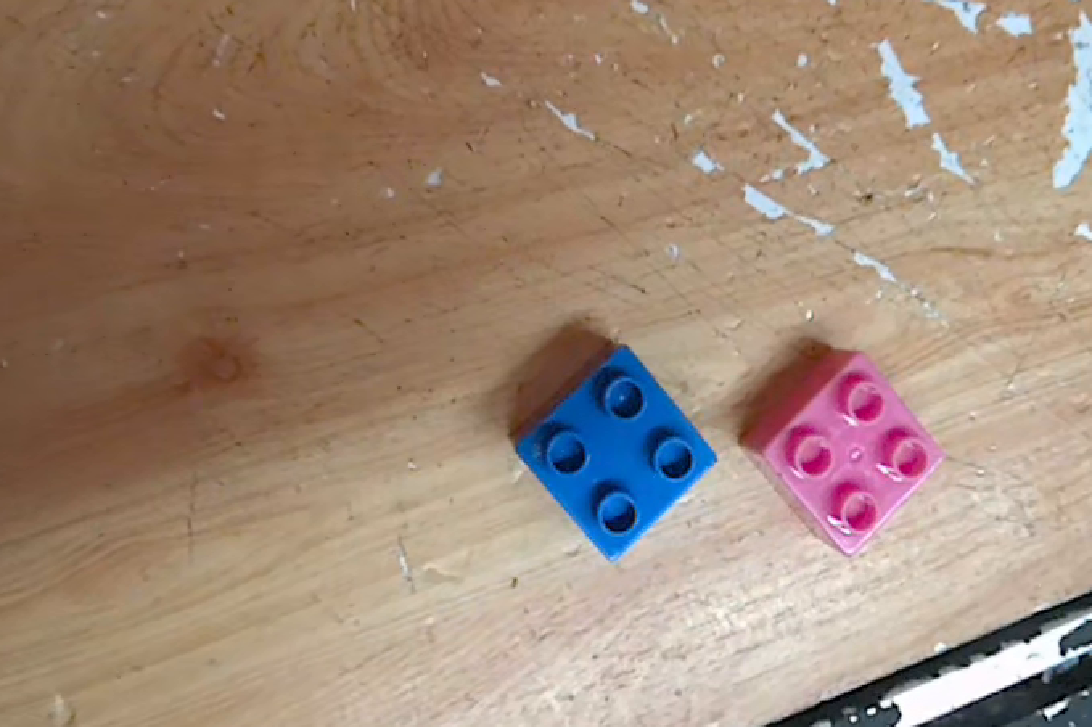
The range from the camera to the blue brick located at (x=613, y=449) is 22.9 cm.
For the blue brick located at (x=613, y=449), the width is 3.1 cm.
